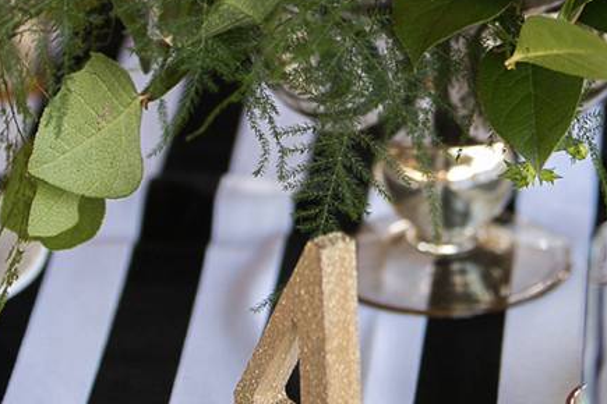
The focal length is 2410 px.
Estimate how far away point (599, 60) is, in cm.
96.6
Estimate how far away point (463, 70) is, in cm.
108.1
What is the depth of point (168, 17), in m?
1.06
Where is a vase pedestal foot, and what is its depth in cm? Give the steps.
Pixel: (458, 273)
Edges: (357, 273), (570, 265)
Apparent size = √((570 - 357)² + (273 - 265)²) = 213 px
True size ≈ 11.1 cm
Distance = focal length × true size / apparent size = 2410 × 11.1 / 213 = 125.6 cm
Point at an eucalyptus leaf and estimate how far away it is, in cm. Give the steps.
Pixel: (91, 134)
Edges: (81, 194), (105, 56)
Apparent size = √((105 - 81)² + (194 - 56)²) = 140 px
True size ≈ 6.1 cm
Distance = focal length × true size / apparent size = 2410 × 6.1 / 140 = 105.0 cm
